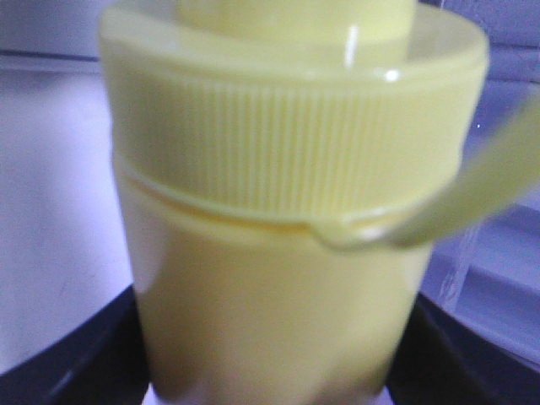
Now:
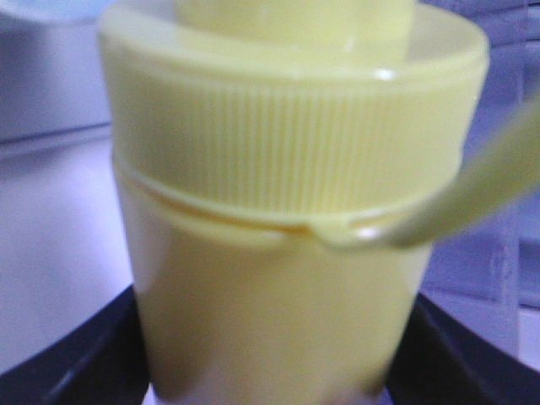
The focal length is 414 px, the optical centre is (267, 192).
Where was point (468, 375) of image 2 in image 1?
on the gripper
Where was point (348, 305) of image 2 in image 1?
moved
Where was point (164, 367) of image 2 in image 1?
on the gripper
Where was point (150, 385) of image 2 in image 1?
on the gripper
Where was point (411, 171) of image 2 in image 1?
moved
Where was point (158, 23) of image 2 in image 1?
moved
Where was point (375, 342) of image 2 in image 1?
moved
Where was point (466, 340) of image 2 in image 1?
on the gripper
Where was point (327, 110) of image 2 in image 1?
moved
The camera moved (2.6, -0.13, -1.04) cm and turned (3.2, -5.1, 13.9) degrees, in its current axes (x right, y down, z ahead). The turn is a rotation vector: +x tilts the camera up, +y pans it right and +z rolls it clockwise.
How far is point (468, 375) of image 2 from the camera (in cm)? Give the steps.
In image 1: it moves with the camera, so can't triangulate
Estimated depth ≈ 6.6 cm
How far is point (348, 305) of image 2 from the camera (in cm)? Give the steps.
In image 1: it moved, so can't triangulate
Estimated depth ≈ 6.9 cm
